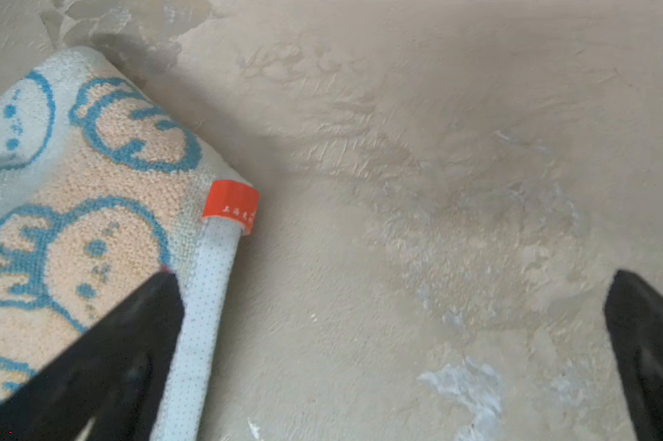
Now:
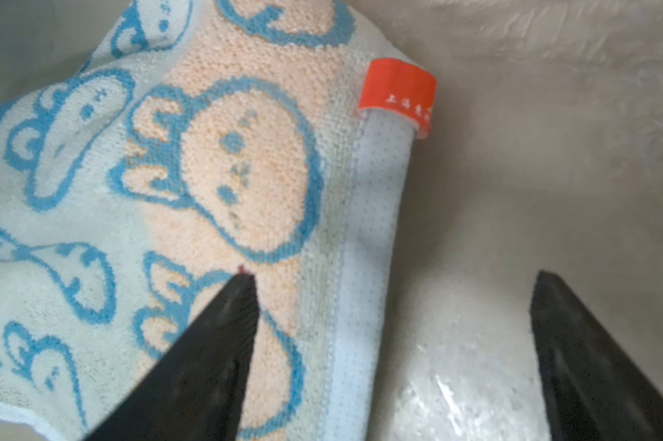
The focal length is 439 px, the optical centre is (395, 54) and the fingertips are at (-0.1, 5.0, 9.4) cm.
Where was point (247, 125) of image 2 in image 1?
[110, 234]
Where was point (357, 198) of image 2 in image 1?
[196, 281]
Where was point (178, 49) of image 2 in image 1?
[37, 170]
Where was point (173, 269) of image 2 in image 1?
[13, 369]
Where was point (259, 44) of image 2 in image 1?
[124, 170]
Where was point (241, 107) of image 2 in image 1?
[106, 220]
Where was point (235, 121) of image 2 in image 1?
[99, 232]
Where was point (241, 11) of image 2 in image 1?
[108, 143]
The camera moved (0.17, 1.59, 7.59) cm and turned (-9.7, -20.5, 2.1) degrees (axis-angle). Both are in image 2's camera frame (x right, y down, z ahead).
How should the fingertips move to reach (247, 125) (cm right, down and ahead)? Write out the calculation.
Match in image 1: (110, 234)
Lens distortion: small
With the camera's turn undone = (110, 234) rotated by (9.7, 20.5, -2.1) degrees = (310, 139)
Shift in x = 310 - 247 = 63 px
Pixels from centre = 310 - 395 = -85 px
Depth = (focal length · move right - pixels from centre · move ahead) / shift = (439 · 0.17 - (-85) · 7.59) / 63 = (74.63 - (-645.15)) / 63 = 719.78 / 63 = 11.4 cm
Right of the camera ≈ -3.8 cm
Down from the camera ≈ 1.7 cm
Offset = (right, down, depth) - fingertips = (-3.8, 1.7, 11.4) - (-0.1, 5.0, 9.4) = (-3.7, -3.3, 2.0) cm
Is that point where the fingertips would close? no
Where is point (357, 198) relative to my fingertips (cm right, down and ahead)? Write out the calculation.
Match in image 1: (196, 281)
Lens distortion: small, but non-square pixels can throw off triangulation
Depth ≈ 11.6 cm
Right of the camera ≈ -1.0 cm
Down from the camera ≈ 3.6 cm
Offset = (right, down, depth) - fingertips = (-1.0, 3.6, 11.6) - (-0.1, 5.0, 9.4) = (-0.9, -1.4, 2.2) cm
Is that point where the fingertips would close? no
